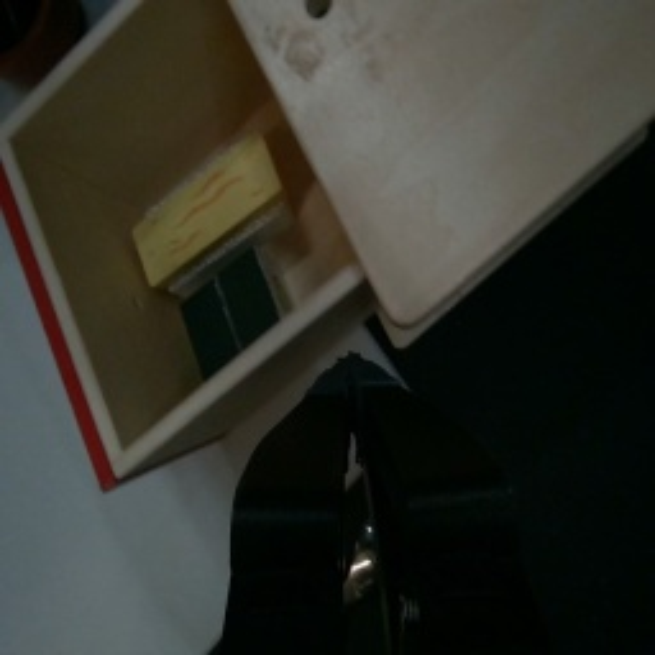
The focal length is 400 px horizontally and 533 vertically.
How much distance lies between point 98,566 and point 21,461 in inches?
2.75

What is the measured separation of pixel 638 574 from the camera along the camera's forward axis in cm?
19.3

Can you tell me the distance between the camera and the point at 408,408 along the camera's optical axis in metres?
0.10

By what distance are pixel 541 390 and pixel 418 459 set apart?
153 millimetres

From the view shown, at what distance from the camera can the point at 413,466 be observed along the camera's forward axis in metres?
0.08

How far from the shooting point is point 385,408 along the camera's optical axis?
3.99 inches

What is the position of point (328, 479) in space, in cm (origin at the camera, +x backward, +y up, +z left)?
(-7.7, -2.2, 0.0)

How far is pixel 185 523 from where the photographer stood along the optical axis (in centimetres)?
21.8

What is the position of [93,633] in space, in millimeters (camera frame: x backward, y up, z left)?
(-221, -127, 130)

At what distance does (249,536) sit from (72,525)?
0.21 meters

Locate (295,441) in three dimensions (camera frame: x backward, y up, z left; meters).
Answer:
(-0.089, -0.019, 0.007)

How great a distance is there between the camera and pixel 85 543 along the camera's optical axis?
0.743 feet

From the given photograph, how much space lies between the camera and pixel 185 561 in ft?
0.70

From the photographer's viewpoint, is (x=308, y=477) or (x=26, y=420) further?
(x=26, y=420)

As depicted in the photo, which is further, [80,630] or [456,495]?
[80,630]

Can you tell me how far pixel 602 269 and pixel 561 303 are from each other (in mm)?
24

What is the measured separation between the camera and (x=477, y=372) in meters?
0.21

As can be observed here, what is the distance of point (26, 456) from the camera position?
239 mm

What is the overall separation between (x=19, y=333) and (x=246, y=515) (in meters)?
0.25
